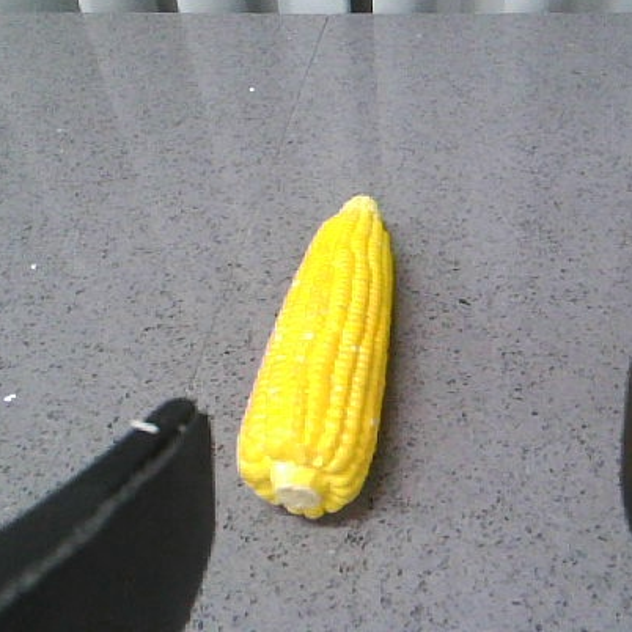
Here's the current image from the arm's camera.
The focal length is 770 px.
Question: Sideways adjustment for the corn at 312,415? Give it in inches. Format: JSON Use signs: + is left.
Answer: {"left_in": 1.5}

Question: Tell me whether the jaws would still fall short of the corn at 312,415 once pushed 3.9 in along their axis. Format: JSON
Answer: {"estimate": true}

